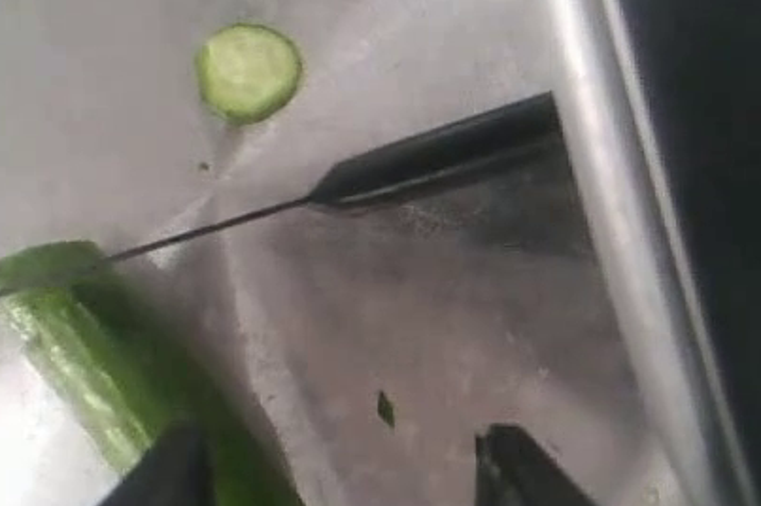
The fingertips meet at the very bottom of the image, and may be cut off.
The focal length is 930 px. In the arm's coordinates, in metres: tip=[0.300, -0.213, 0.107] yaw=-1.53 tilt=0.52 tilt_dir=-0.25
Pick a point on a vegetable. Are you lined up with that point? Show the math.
Vegetable: pixel (184, 386)
Where the gripper would land: (278, 444)
Offset right in the image: about -0.020 m
Offset up in the image: about 0.013 m
Image right, in the arm's axes = (cos(yaw), sin(yaw)) = (cos(-1.53), sin(-1.53)) = (0.041, -0.999)
Image up, in the arm's axes = (-sin(yaw), cos(yaw)) = (0.999, 0.041)
Move = offset right * image right + offset up * image up = -0.020 * (0.041, -0.999) + 0.013 * (0.999, 0.041) = (0.012, 0.021) m
Goal = tip + move = (0.300, -0.213) + (0.012, 0.021) = (0.312, -0.192) m
Distance to move = sqrt(0.012^2 + 0.021^2) = 0.024 m
Lined up (within 0.02 m)? 0.024 >= 0.02, so no
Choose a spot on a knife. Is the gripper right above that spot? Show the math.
Knife: pixel (437, 159)
Where the gripper would land: (278, 444)
Offset right in the image: about 0.035 m
Offset up in the image: about 0.064 m
Image right, in the arm's axes = (cos(yaw), sin(yaw)) = (cos(-1.53), sin(-1.53)) = (0.041, -0.999)
Image up, in the arm's axes = (-sin(yaw), cos(yaw)) = (0.999, 0.041)
Move = offset right * image right + offset up * image up = 0.035 * (0.041, -0.999) + 0.064 * (0.999, 0.041) = (0.065, -0.032) m
Goal = tip + move = (0.300, -0.213) + (0.065, -0.032) = (0.365, -0.245) m
Distance to move = sqrt(0.065^2 + (-0.032)^2) = 0.072 m
Lined up (within 0.02 m)? 0.072 >= 0.02, so no
